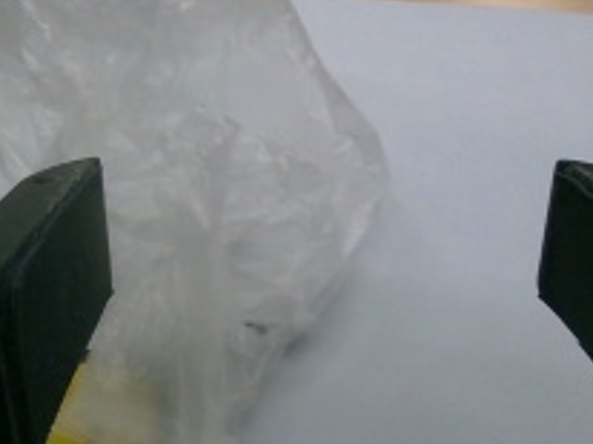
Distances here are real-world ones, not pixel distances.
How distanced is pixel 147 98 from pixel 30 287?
0.146 meters

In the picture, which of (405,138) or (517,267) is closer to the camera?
(517,267)

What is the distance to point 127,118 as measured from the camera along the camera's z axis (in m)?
0.202

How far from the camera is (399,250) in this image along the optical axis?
247 millimetres

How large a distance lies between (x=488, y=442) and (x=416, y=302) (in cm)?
5.5

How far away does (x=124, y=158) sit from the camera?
0.198m

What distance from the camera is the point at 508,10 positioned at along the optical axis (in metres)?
0.371

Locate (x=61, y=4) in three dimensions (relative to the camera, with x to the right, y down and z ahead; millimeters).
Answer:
(-78, -72, 200)

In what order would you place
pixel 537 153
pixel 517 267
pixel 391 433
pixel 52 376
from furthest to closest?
pixel 537 153 → pixel 517 267 → pixel 391 433 → pixel 52 376

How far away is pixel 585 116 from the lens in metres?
0.296

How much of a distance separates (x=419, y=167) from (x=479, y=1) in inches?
7.86

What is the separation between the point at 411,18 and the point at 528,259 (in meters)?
0.191

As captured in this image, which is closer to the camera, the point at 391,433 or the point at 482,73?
the point at 391,433

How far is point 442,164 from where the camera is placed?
279 millimetres

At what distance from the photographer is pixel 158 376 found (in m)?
0.193

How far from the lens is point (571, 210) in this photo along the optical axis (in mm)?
93

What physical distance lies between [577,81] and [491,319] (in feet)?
0.526

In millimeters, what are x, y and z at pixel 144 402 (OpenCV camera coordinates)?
(-46, 54, 192)

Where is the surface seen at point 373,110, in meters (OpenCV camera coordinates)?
(0.039, -0.056, 0.310)

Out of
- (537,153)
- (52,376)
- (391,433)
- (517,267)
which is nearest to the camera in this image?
(52,376)

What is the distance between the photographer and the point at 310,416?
202 mm

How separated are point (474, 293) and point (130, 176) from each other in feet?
0.422
